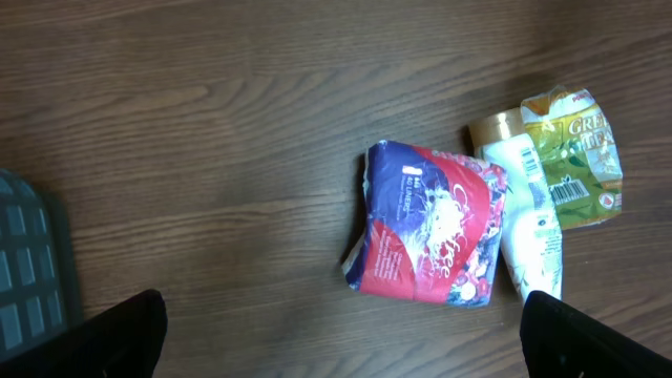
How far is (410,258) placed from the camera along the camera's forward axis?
11.06 inches

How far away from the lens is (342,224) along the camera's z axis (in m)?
0.34

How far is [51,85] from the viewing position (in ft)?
1.08

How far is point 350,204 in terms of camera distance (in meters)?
0.34

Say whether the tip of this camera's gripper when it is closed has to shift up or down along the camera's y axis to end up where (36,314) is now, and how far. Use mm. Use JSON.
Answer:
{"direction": "down", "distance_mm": 51}

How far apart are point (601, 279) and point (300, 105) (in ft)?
1.19

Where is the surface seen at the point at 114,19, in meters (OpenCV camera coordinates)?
(-0.223, -0.171, 0.337)

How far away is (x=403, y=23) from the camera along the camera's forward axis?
0.36 metres

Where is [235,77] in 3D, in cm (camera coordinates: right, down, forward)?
(-10.2, -11.4, 34.2)

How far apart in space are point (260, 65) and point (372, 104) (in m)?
0.12

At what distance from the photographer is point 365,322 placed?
334mm

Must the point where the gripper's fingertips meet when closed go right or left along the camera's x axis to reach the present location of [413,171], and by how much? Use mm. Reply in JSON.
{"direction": "right", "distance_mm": 65}

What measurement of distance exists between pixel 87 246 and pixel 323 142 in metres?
0.25

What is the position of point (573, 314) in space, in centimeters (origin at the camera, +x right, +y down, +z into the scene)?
(5.3, 2.8, 7.5)

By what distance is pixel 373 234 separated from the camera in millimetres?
282

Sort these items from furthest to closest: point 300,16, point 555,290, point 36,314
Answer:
point 300,16 → point 555,290 → point 36,314

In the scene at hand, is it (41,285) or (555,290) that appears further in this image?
(555,290)

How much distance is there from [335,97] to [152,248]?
0.759 feet

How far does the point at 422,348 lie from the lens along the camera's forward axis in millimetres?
337

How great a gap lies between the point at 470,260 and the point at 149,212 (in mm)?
298

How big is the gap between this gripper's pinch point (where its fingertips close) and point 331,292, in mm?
247

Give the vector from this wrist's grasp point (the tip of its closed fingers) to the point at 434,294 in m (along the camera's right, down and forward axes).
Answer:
(0.082, 0.053, 0.190)

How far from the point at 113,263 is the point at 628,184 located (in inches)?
21.01

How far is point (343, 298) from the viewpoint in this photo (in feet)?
1.10

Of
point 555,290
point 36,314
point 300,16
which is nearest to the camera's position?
point 36,314

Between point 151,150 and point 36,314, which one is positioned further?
point 151,150
